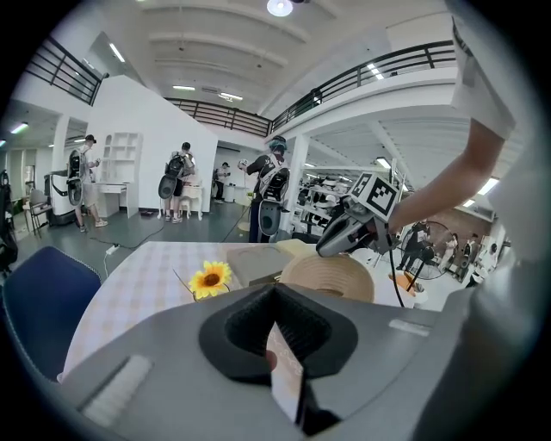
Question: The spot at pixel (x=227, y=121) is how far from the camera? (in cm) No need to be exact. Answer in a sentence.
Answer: The spot at pixel (x=227, y=121) sits 374 centimetres from the camera.

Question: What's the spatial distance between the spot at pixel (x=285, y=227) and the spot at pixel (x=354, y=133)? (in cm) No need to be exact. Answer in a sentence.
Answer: As the crow flies, the spot at pixel (x=285, y=227) to the spot at pixel (x=354, y=133) is 274 centimetres.

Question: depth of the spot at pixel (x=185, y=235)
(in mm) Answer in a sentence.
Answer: The spot at pixel (x=185, y=235) has a depth from the camera of 1995 millimetres.

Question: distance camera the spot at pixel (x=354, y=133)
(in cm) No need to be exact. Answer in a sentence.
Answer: The depth of the spot at pixel (x=354, y=133) is 233 centimetres.

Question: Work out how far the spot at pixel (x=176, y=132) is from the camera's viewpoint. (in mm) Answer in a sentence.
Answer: The camera sees the spot at pixel (x=176, y=132) at a depth of 2211 millimetres.

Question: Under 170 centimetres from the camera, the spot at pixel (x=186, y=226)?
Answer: No.

